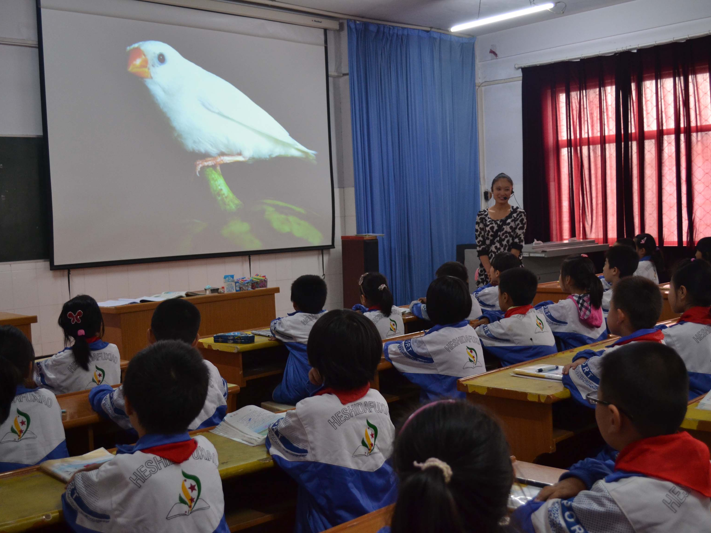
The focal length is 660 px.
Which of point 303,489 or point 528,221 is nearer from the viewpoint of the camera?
point 303,489

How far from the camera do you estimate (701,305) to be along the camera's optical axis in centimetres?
255

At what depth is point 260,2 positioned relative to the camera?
6428 millimetres

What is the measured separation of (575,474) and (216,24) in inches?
228

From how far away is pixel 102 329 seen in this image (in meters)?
2.81

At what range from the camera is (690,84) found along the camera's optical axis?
657 centimetres

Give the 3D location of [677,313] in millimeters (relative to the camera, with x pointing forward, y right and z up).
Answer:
(2669, 1293, -188)

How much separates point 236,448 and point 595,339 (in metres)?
2.26

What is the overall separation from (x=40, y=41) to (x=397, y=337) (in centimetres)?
385

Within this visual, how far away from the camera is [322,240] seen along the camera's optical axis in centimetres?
705

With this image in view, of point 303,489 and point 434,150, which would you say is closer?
point 303,489

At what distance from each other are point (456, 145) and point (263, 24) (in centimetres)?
279

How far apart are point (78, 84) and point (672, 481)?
209 inches

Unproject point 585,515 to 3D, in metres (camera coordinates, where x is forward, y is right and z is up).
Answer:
(1.19, 0.41, -0.45)

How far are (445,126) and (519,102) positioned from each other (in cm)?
91

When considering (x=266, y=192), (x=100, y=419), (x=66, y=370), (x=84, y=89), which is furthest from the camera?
(x=266, y=192)

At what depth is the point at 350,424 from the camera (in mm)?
1679

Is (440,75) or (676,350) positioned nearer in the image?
(676,350)

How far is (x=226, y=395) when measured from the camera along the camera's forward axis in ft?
7.85

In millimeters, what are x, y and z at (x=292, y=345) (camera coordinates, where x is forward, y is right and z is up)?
(3218, -306, -386)

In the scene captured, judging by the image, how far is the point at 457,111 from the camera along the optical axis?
8.07 m

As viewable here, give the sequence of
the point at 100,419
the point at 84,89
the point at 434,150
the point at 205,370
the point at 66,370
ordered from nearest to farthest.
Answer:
the point at 205,370 → the point at 100,419 → the point at 66,370 → the point at 84,89 → the point at 434,150

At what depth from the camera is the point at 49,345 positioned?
533 cm
